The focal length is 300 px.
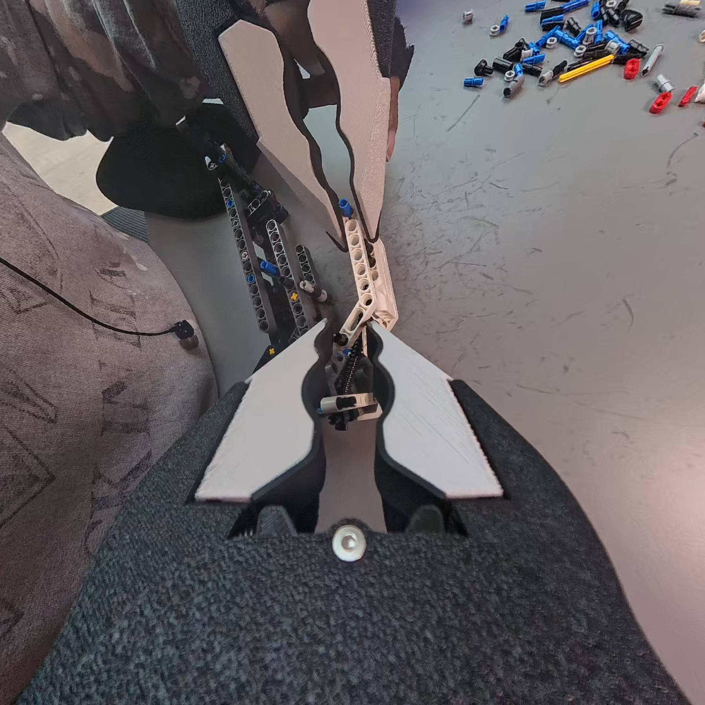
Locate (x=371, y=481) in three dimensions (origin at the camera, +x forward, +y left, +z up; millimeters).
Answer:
(189, -12, -82)

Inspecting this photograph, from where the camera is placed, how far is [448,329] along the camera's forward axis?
8.08 inches

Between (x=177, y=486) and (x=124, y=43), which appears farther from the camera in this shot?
(x=124, y=43)

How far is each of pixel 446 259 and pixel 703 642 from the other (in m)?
0.239

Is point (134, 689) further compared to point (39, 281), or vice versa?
point (39, 281)

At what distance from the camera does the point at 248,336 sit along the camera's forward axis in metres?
0.239

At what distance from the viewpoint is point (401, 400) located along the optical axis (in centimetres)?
8.8

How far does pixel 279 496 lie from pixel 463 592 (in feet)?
0.128

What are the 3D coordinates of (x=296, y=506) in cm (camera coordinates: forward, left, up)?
(7.3, 1.4, -3.8)

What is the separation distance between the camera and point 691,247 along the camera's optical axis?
0.185 meters

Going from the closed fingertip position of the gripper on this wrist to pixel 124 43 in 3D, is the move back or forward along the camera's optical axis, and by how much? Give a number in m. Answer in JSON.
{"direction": "forward", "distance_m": 0.039}

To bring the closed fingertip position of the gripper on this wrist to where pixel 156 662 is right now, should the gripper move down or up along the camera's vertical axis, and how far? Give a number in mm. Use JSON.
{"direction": "down", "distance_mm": 56}

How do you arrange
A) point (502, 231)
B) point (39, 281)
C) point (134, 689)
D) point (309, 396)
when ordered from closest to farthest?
point (134, 689) < point (309, 396) < point (39, 281) < point (502, 231)

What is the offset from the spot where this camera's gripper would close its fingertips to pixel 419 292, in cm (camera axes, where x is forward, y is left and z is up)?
(6.5, -5.0, 2.9)

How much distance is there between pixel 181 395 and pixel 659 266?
32.8cm

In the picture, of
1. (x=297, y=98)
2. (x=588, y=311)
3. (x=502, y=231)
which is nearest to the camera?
(x=297, y=98)

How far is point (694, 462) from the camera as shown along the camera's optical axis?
0.156 metres

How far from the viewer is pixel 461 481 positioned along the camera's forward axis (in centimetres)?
6.6

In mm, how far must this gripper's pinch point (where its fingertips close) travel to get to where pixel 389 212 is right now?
138

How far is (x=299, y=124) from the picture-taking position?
139mm

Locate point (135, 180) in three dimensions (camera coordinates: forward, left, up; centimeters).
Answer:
(29.6, 21.8, 17.2)

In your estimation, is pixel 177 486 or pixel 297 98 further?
pixel 297 98

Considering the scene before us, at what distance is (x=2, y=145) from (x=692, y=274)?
0.416 meters

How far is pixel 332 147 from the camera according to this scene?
275mm

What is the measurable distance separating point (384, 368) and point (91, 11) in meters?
0.298

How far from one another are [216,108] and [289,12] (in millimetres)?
192

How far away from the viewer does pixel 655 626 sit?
14.3cm
